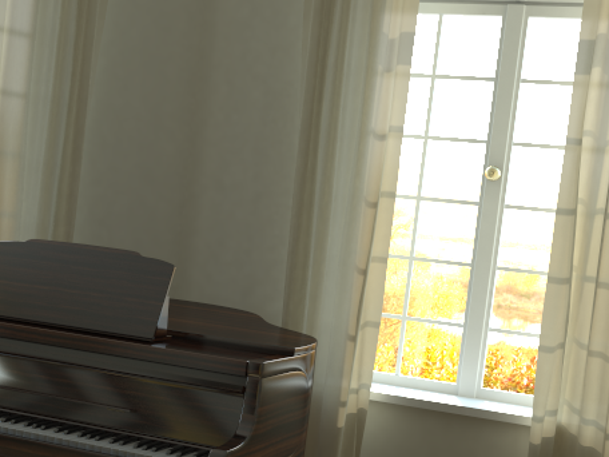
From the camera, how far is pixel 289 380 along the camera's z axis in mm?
3827

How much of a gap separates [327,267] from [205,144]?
912mm

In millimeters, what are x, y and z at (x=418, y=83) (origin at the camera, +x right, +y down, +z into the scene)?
(540, -687, 5802)

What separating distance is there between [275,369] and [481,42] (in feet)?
8.44

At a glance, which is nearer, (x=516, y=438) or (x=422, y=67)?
(x=516, y=438)

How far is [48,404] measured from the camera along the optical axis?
3.82 meters

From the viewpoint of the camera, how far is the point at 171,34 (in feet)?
18.9

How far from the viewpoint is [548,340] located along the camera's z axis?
5071 mm

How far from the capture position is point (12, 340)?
3.93m

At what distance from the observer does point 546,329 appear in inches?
200

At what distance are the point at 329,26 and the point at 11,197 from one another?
5.32 feet

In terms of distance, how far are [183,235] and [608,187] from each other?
202 cm

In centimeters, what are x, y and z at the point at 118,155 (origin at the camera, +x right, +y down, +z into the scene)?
(-89, -35, 567)

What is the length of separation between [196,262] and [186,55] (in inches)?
39.5

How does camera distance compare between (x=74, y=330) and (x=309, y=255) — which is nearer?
(x=74, y=330)

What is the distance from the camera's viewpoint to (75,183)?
536 centimetres

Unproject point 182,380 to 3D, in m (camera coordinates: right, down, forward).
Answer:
(-0.38, 0.47, 3.66)

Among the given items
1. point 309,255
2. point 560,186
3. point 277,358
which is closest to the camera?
point 277,358

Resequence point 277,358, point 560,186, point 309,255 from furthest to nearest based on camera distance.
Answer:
1. point 309,255
2. point 560,186
3. point 277,358

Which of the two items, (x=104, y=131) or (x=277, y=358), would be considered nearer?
(x=277, y=358)

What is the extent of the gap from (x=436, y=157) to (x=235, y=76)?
1.03 m

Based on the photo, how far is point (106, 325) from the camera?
3.84 meters

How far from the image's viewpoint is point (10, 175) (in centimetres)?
524
